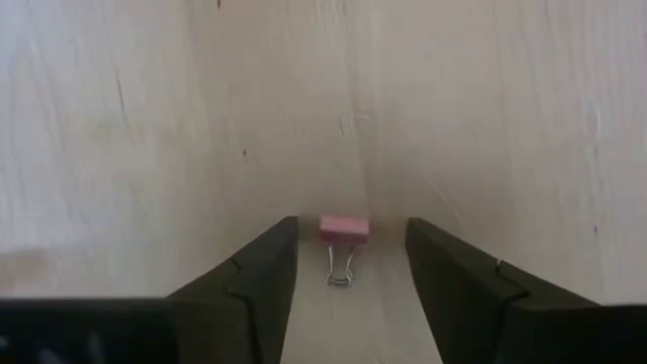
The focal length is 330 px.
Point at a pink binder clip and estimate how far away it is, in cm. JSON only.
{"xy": [345, 231], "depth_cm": 10.4}
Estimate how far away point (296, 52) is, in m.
0.098
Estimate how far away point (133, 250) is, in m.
0.111
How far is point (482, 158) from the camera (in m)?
0.100
